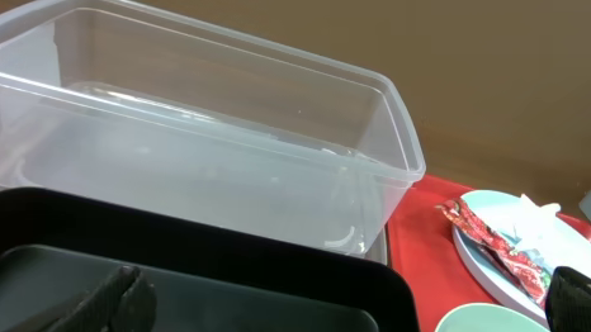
Which should be considered closer to the gripper's fingertips, the shallow black rectangular tray at (272, 304) or the red serving tray at (424, 256)?
The shallow black rectangular tray
which way should the gripper go, right or left, to line up with the light blue bowl at (486, 325)?
Right
Should the gripper go down or up in the frame to widen its gap from the light blue bowl at (486, 325)?
Up
